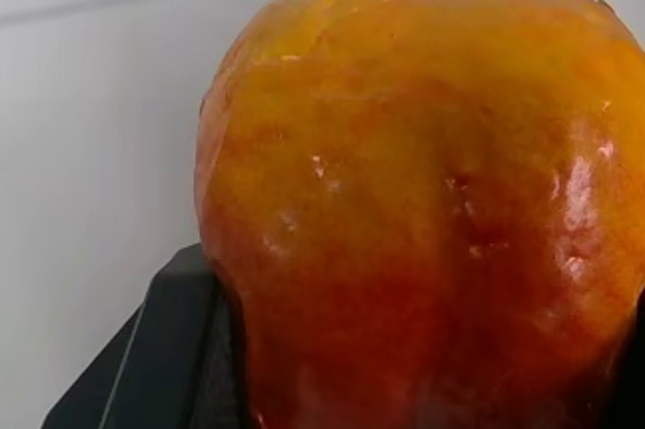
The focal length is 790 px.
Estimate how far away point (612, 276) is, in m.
0.071
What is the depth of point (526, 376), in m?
0.070
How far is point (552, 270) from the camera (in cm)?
6.9
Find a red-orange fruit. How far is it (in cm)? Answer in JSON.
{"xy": [432, 276], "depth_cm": 6.9}
